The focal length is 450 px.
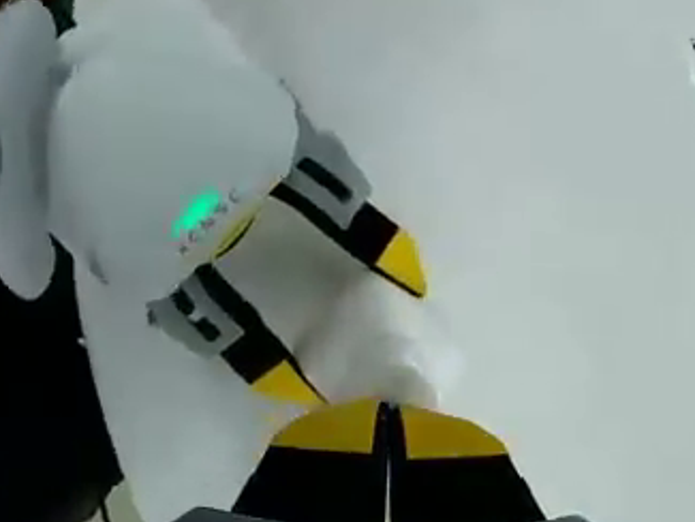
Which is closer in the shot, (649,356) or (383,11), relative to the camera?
(649,356)

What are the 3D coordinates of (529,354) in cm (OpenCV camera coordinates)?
(12.9, 7.0, 30.3)

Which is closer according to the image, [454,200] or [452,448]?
[452,448]

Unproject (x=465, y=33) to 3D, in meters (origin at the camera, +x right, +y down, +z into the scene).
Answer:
(0.093, -0.179, 0.317)

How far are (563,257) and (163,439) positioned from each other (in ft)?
1.13

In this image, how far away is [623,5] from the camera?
0.30m

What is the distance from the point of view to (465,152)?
0.31 m

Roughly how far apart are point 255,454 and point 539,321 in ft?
0.77

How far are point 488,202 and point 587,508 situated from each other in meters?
0.27

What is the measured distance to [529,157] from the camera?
0.31m

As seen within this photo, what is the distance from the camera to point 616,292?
11.63 inches

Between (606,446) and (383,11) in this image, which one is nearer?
(606,446)

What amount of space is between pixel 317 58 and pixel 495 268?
0.691 feet

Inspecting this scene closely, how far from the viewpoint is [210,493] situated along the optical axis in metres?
0.33

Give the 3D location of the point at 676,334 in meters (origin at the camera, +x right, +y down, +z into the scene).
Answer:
(0.257, 0.069, 0.287)

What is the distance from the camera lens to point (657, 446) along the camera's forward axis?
0.935ft

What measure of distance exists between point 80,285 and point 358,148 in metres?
0.27

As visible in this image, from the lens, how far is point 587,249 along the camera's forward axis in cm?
30.0

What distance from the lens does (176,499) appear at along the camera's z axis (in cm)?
32.9

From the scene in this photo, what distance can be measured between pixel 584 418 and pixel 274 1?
424 millimetres

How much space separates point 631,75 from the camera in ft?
0.98
